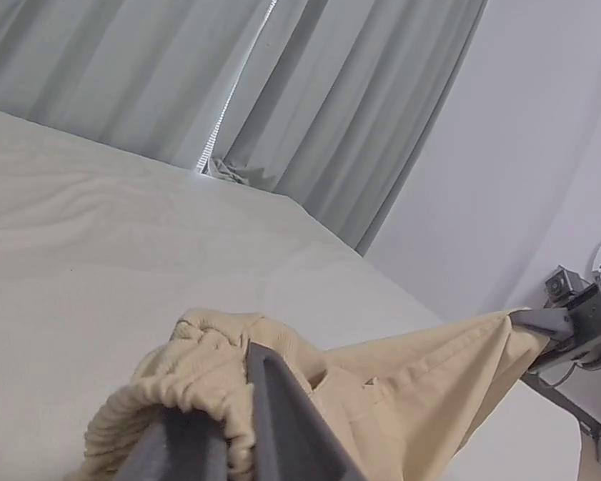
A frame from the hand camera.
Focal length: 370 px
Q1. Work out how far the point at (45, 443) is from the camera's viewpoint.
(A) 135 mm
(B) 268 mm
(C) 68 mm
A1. (B) 268 mm

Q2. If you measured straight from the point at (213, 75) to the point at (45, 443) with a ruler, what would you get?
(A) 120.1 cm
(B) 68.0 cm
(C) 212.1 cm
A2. (A) 120.1 cm

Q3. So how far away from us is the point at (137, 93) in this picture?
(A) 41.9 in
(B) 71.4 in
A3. (A) 41.9 in

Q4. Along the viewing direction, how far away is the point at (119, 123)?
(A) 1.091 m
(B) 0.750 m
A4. (A) 1.091 m

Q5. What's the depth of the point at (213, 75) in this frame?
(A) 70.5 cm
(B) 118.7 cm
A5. (B) 118.7 cm

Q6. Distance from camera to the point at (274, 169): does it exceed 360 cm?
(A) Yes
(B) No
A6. (B) No

